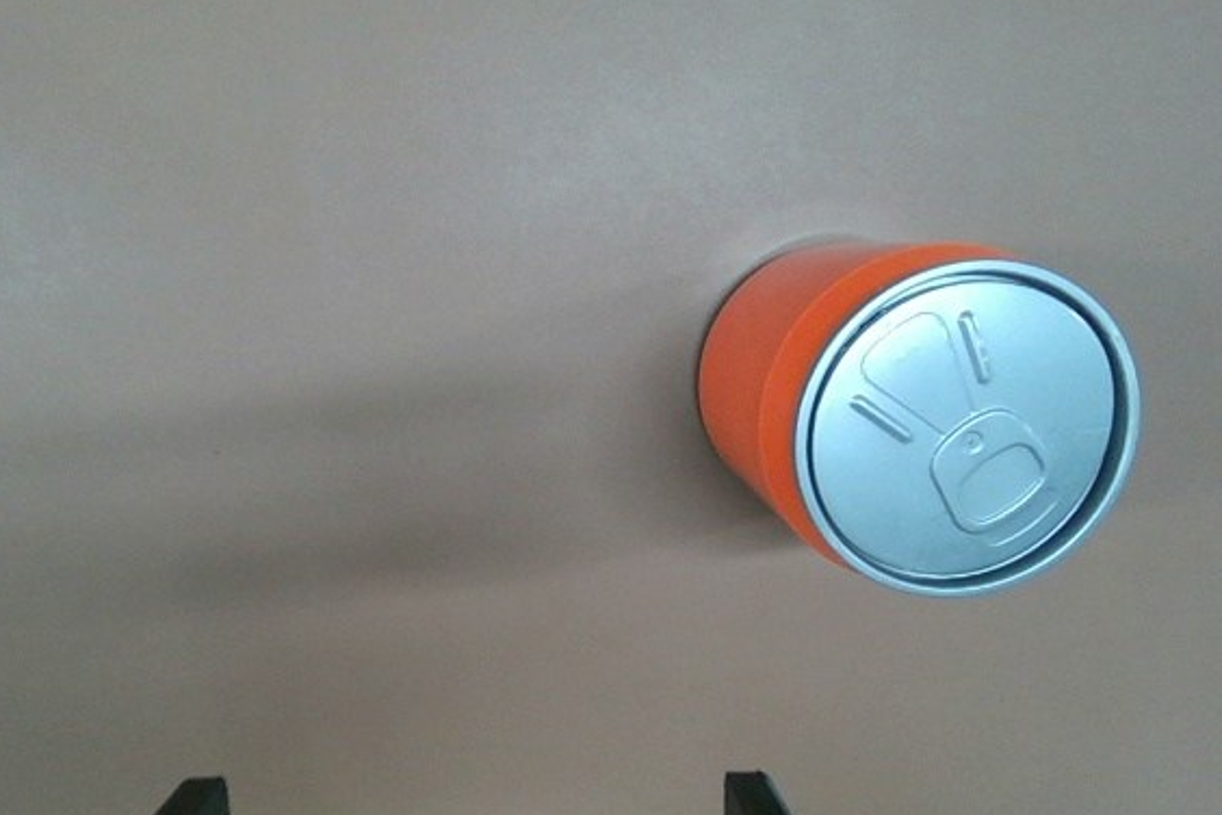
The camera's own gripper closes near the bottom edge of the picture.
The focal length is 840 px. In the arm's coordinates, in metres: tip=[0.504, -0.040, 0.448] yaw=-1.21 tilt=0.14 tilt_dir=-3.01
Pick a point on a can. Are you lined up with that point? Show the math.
Can: at (926, 402)
Where the gripper would land: (532, 406)
Gap right in the picture ~ 0.191 m
Gap up in the picture ~ 0.034 m
Picture right, in the arm's axes = (cos(yaw), sin(yaw)) = (cos(-1.21), sin(-1.21)) = (0.353, -0.936)
Picture up, in the arm's axes = (-sin(yaw), cos(yaw)) = (0.936, 0.353)
Move = gap right * picture right + gap up * picture up = 0.191 * (0.353, -0.936) + 0.034 * (0.936, 0.353) = (0.099, -0.167) m
Goal = tip + move = (0.504, -0.040) + (0.099, -0.167) = (0.603, -0.207) m
Distance to move = sqrt(0.099**2 + (-0.167)**2) = 0.194 m
Lined up (within 0.02 m)? 0.194 >= 0.02, so no
